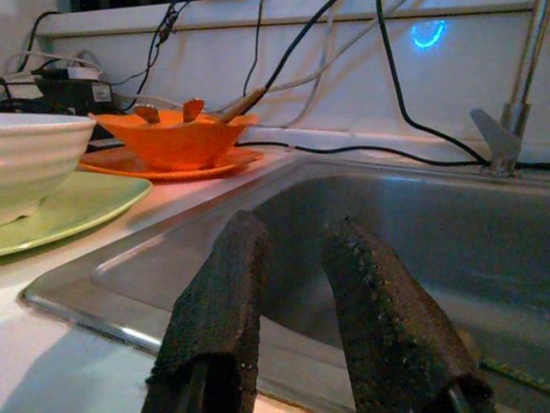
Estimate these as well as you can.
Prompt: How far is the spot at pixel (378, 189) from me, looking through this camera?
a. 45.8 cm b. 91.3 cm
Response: a.

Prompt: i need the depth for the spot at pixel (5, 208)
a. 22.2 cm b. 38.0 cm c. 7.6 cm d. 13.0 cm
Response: a.

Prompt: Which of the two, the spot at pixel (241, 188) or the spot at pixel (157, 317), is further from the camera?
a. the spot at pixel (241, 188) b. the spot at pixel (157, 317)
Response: a.

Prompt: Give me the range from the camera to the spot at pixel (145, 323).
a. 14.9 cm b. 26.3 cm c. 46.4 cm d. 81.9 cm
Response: a.

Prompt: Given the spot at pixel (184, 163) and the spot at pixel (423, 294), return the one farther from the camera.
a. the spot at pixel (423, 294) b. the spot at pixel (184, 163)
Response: b.

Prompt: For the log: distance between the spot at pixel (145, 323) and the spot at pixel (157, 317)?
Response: 0.6 cm

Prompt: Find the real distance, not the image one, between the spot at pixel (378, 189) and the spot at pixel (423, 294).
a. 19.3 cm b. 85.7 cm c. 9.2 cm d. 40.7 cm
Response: d.

